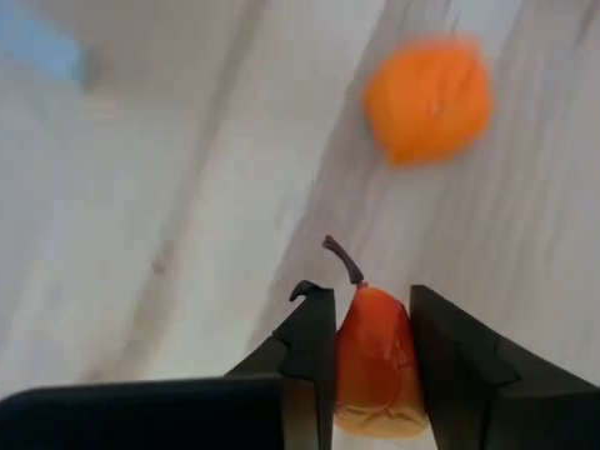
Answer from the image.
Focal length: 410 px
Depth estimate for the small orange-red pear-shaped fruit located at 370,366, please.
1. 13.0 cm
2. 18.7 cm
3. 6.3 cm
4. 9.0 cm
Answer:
4
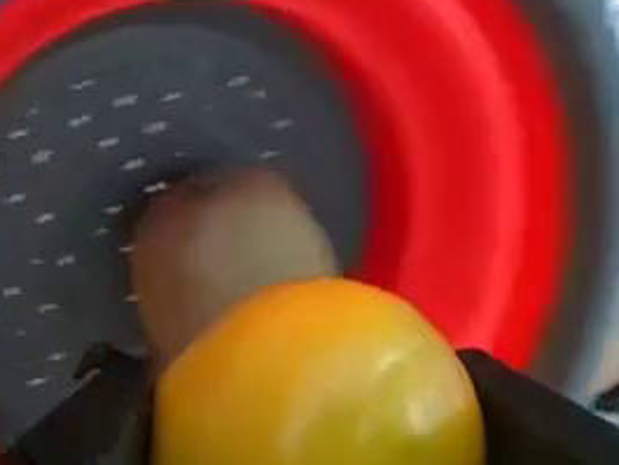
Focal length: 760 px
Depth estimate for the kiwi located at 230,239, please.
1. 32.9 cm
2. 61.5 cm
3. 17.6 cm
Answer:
3
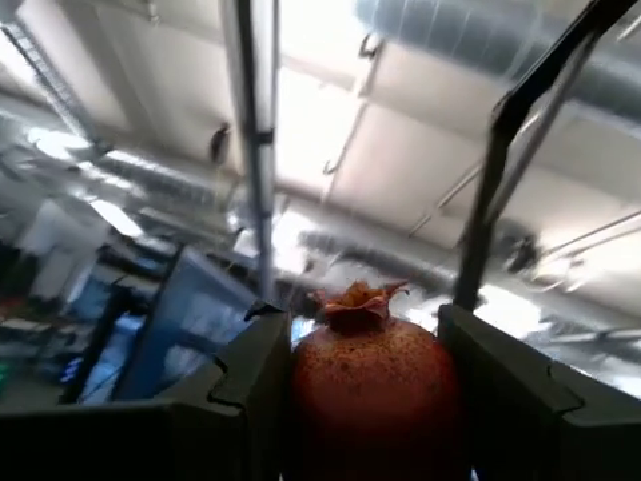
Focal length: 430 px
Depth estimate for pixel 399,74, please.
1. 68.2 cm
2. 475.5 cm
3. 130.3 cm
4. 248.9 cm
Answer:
4
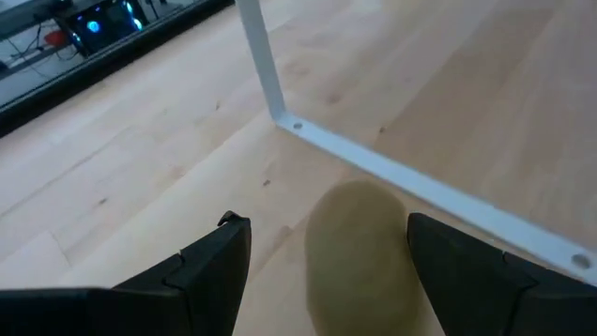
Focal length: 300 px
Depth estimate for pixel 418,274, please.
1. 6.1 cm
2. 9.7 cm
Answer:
2
